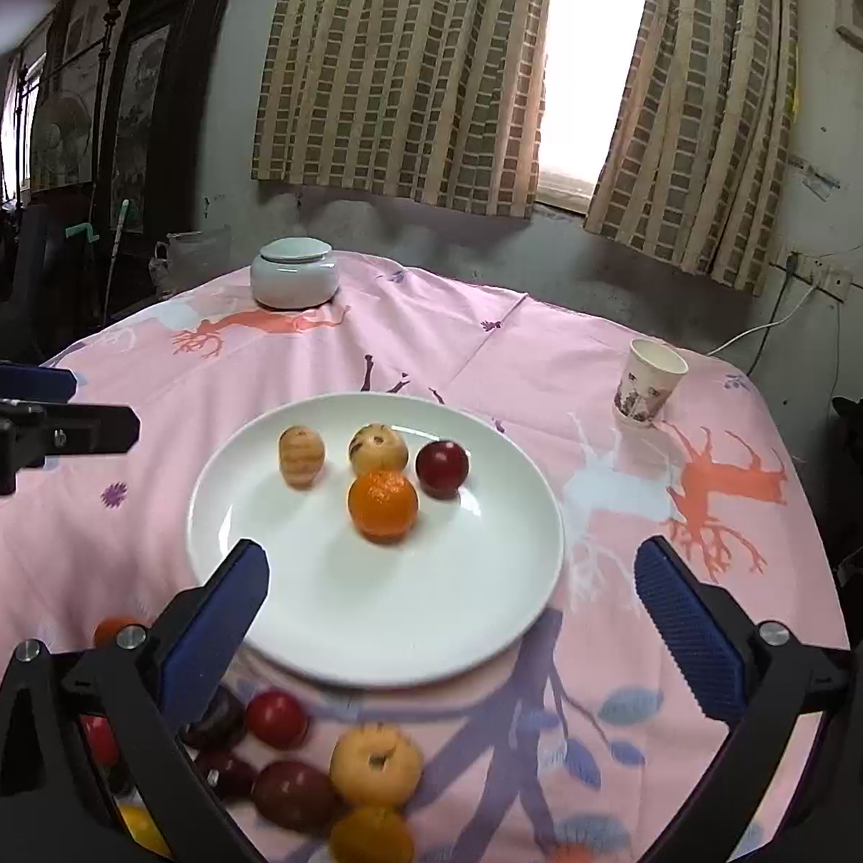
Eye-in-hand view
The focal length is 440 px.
Q1. How wide is the orange seen at (x=382, y=499) where the fingers would close on it?
Options: 0.046 metres | 0.025 metres
A1. 0.046 metres

Q2. Report the depth value at the orange seen at (x=382, y=499).
Options: 0.195 metres | 0.277 metres
A2. 0.277 metres

Q3. When you look at this photo, can you tell me which of the two, the paper cup or the plate, is positioned farther away from the camera that took it?
Options: the plate | the paper cup
A3. the paper cup

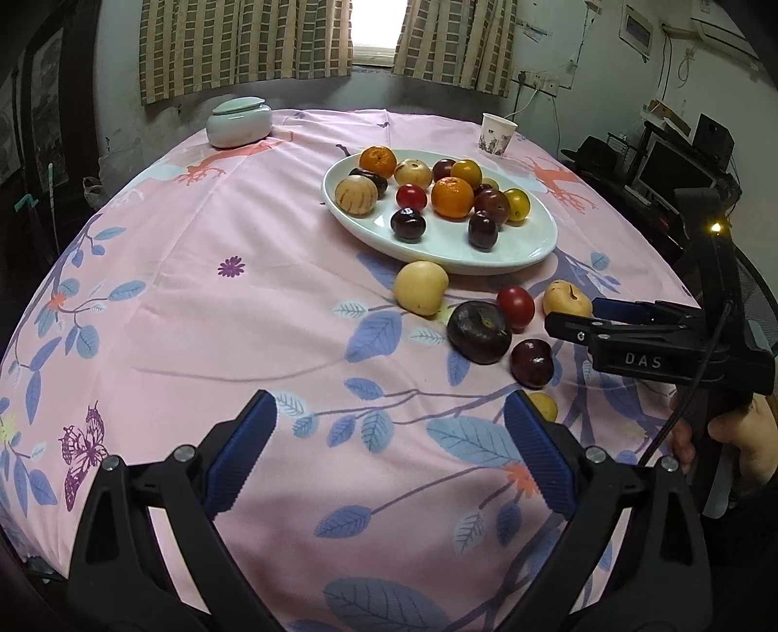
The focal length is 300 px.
Q4. How wide is the pale yellow round fruit seen at (x=422, y=282) where the fingers would close on it?
Options: 0.034 metres | 0.020 metres | 0.060 metres
A4. 0.034 metres

Q5. Report the depth value at the white oval plate.
Options: 0.532 metres | 0.086 metres | 0.157 metres | 0.290 metres
A5. 0.290 metres

Q6. When you look at this photo, can you tell me which of the two, the pale yellow round fruit seen at (x=422, y=282) or the paper cup, is positioned farther away from the camera that took it?
Options: the paper cup | the pale yellow round fruit
A6. the paper cup

